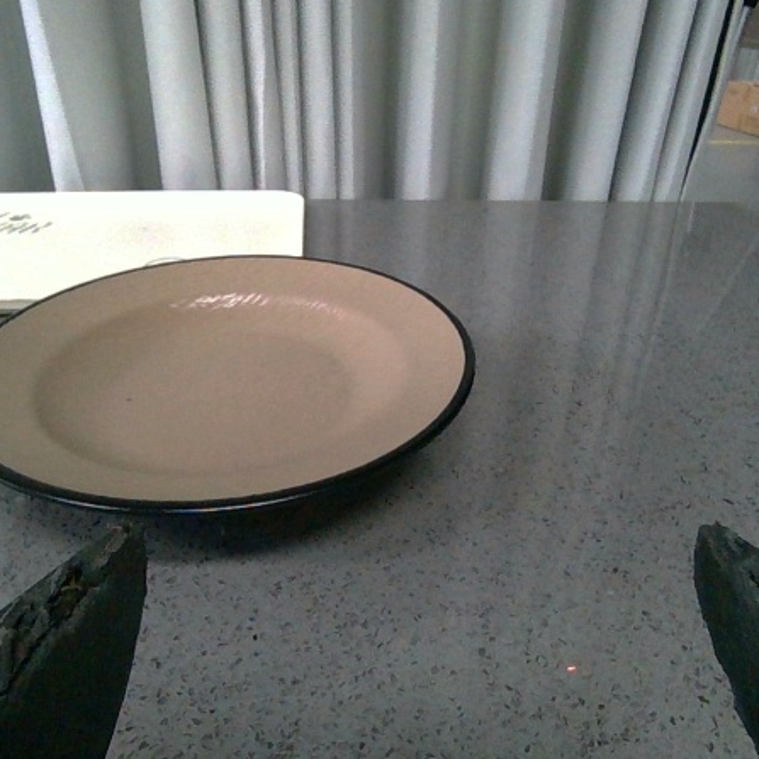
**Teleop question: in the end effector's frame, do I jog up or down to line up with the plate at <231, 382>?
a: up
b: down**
b: down

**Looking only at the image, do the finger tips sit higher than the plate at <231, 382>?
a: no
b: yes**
a: no

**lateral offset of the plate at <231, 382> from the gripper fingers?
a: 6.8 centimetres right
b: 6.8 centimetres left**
b: 6.8 centimetres left

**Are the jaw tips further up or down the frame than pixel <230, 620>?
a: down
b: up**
b: up

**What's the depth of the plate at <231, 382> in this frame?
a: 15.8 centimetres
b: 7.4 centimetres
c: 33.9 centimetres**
c: 33.9 centimetres

